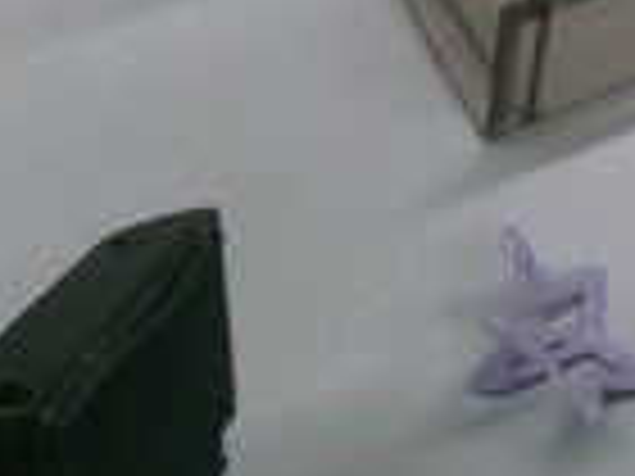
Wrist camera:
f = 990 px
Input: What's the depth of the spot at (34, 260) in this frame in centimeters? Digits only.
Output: 14.7
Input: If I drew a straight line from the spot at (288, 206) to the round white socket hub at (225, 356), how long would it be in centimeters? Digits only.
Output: Not in the image.
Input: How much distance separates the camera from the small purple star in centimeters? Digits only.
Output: 13.2
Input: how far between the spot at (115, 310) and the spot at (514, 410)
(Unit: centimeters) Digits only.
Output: 6.8
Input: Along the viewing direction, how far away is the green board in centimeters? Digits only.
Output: Not in the image.
